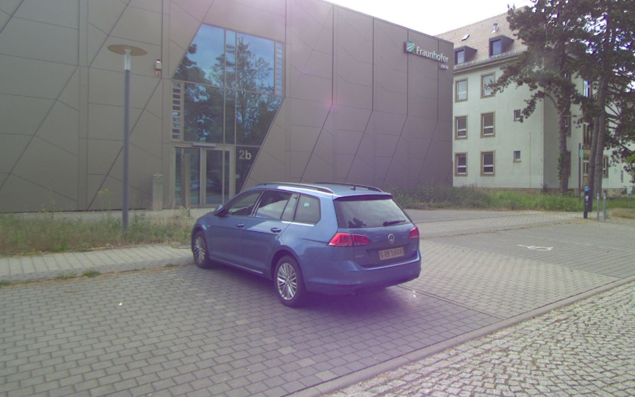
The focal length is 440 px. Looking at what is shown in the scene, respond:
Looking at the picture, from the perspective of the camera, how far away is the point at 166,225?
34.4ft

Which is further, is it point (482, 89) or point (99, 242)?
point (482, 89)

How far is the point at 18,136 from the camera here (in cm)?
1479

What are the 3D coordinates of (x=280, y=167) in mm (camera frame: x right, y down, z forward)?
(-1651, -1388, 20241)

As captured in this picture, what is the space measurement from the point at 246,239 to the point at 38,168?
12.1 meters

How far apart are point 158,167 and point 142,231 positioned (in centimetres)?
778

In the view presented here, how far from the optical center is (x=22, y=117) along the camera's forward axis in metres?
14.8

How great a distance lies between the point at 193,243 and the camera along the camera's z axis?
790 centimetres

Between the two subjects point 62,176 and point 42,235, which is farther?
point 62,176

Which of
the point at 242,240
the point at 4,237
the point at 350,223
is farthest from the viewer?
the point at 4,237

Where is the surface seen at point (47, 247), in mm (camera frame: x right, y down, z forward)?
(-5152, 890, 8848)

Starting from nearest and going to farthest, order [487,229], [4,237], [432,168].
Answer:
[4,237] < [487,229] < [432,168]

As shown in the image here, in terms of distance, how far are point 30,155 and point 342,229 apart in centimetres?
1396

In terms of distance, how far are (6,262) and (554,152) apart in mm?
37254

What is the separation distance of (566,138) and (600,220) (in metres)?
15.9

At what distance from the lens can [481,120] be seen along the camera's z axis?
38.8 metres

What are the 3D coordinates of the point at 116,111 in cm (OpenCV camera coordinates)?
(-727, -306, 1635)

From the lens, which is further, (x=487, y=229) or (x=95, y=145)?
(x=95, y=145)

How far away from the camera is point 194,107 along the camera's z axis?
134 feet

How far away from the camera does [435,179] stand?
26403 mm

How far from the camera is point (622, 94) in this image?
93.0ft

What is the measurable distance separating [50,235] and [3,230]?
2.48 feet

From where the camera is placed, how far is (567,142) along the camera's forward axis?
30.1 metres
